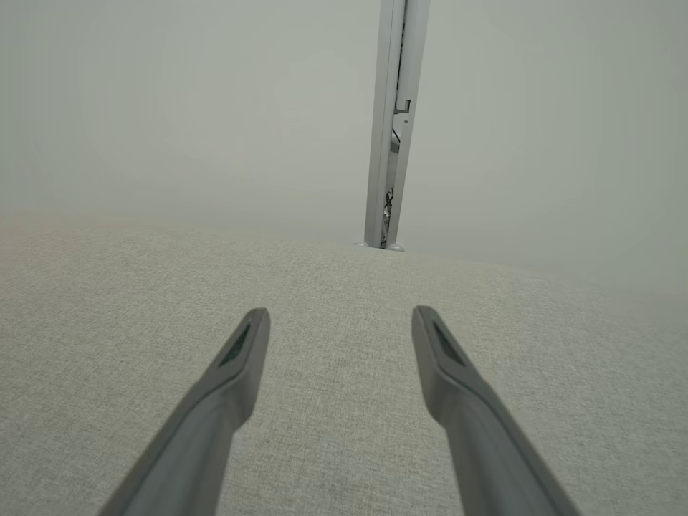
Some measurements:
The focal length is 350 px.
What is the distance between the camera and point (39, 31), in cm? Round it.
65 cm, roughly.
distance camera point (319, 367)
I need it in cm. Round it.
Point (319, 367) sits about 23 cm away.
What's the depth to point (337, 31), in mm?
Depth: 578 mm.
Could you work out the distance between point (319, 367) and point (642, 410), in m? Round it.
Best guess: 0.22 m.
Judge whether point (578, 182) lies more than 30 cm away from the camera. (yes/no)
yes
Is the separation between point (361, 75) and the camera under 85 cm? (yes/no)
yes
